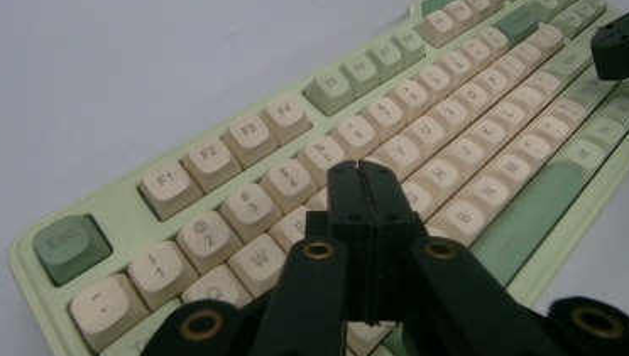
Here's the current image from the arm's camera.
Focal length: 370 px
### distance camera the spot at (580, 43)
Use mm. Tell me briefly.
The spot at (580, 43) has a depth from the camera of 225 mm.

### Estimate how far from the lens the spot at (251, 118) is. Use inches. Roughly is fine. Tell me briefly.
From the viewpoint of this photo, the spot at (251, 118) is 6 in away.

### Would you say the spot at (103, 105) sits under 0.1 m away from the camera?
no

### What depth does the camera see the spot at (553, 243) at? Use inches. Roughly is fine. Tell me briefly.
In this image, the depth of the spot at (553, 243) is roughly 6 in.

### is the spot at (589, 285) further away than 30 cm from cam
no

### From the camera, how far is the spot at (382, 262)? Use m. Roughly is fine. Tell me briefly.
From the viewpoint of this photo, the spot at (382, 262) is 0.07 m away.

